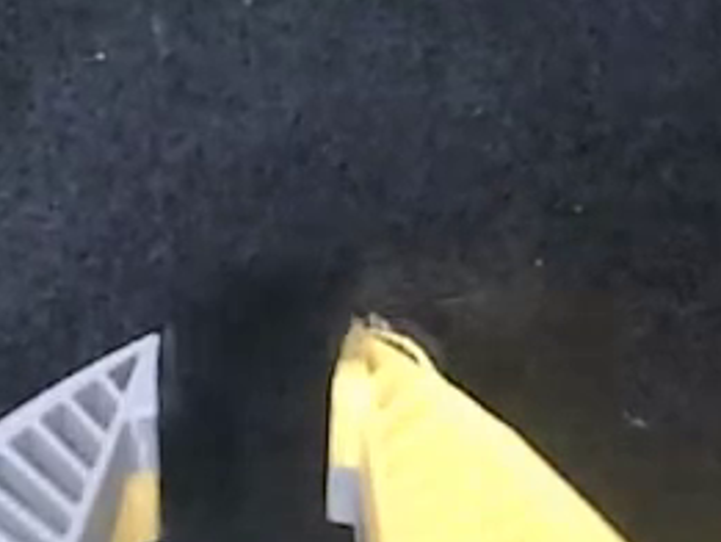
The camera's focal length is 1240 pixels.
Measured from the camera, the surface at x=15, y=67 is 14 cm away.
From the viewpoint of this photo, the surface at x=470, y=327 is 14 cm away.
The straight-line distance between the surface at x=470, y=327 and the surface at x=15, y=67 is 6 cm.
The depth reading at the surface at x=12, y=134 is 14 cm.
